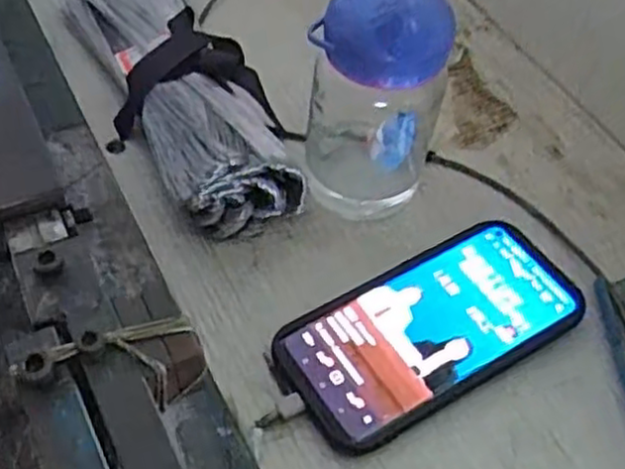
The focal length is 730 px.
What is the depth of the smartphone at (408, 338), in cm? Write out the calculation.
Opposite edges: (303, 403), (545, 255)
Actual size across the view ≈ 15.4 cm
Apparent size = √((545 - 303)² + (403 - 255)²) = 284 px
Distance from the camera = focal length · actual size / apparent size = 730 · 15.4 / 284 = 39.6 cm
